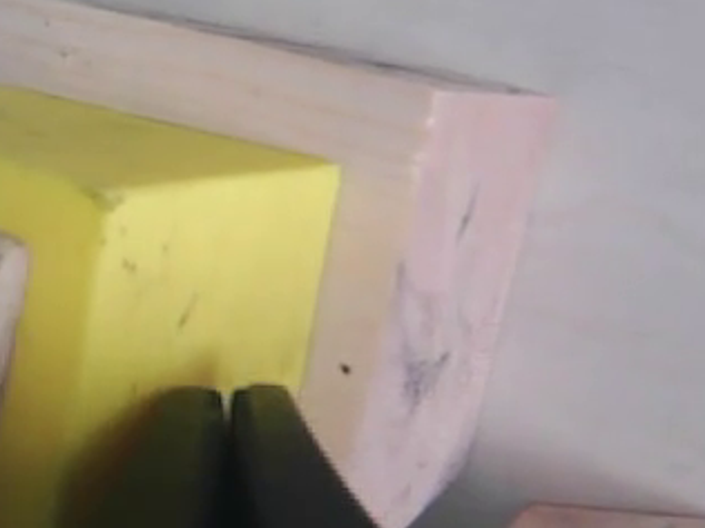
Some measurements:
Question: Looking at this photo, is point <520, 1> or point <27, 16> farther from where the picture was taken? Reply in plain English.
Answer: Comparing how far point <520, 1> and point <27, 16> are from the camera, the farther is point <520, 1>.

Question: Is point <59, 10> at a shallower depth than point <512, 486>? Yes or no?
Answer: yes

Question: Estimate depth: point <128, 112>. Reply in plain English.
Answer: The distance between the lens and point <128, 112> is 163 mm.

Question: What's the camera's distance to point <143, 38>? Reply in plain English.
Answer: From the viewpoint of this photo, point <143, 38> is 164 mm away.

